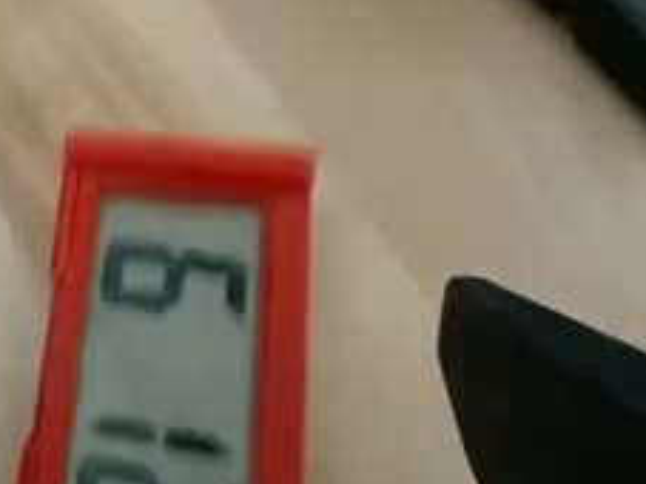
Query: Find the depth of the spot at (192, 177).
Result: 0.131 m
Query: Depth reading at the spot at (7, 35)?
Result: 0.148 m
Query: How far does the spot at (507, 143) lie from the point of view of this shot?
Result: 0.157 m
